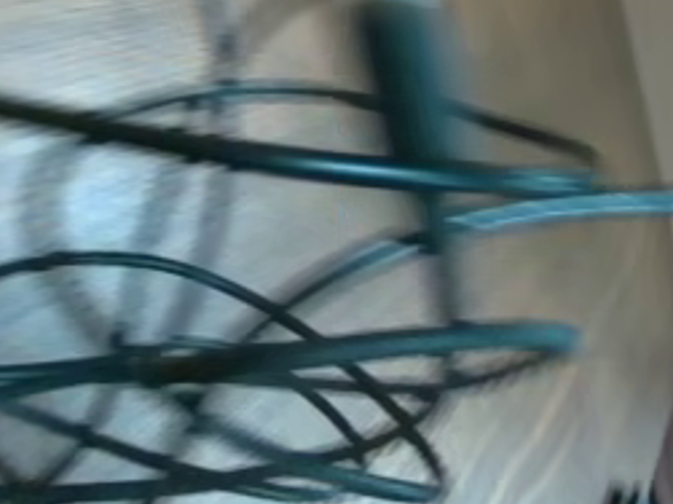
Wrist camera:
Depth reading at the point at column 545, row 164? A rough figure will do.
60 cm.

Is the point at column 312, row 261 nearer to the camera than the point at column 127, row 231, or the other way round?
The point at column 127, row 231.

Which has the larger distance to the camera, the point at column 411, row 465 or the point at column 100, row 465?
The point at column 411, row 465.

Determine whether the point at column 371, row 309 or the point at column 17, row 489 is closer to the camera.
The point at column 17, row 489.

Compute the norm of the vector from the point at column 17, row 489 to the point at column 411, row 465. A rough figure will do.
21 cm.

